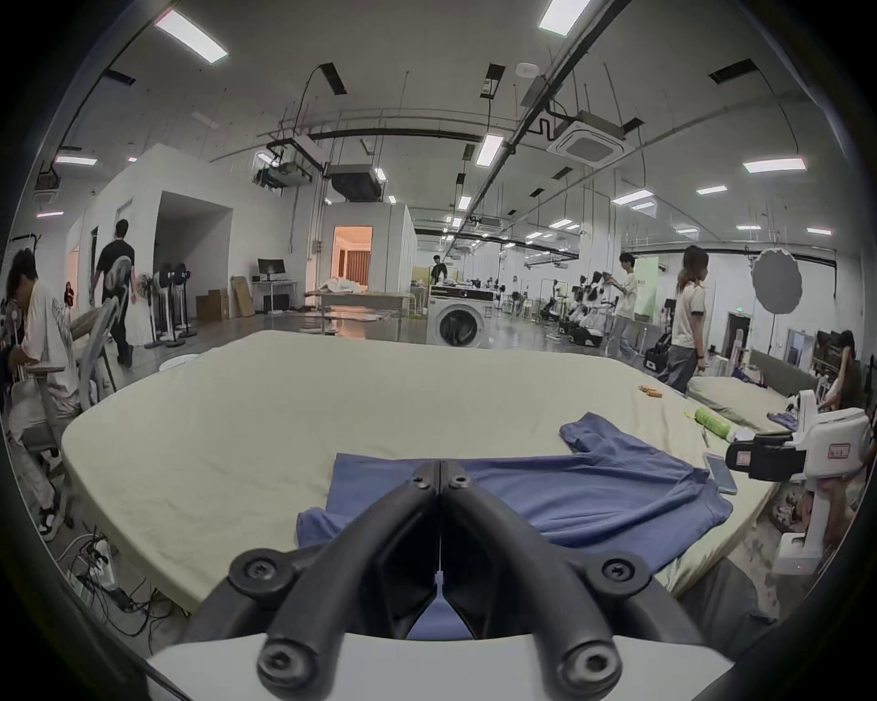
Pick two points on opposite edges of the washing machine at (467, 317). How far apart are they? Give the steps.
Real span ≈ 60.0 cm
Endpoints: (427, 314), (492, 319)
Span in the image = √((492 − 427)² + (319 − 314)²) = 65 px
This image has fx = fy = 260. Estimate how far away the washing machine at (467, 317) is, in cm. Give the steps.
Depth = focal length × real span / span in the image = 260 × 60.0 / 65 = 240.0 cm
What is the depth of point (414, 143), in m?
6.253
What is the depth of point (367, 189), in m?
5.512
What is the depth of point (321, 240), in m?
6.523
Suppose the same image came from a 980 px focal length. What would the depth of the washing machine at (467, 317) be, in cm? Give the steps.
Depth = focal length × real span / span in the image = 980 × 60.0 / 65 = 904.6 cm
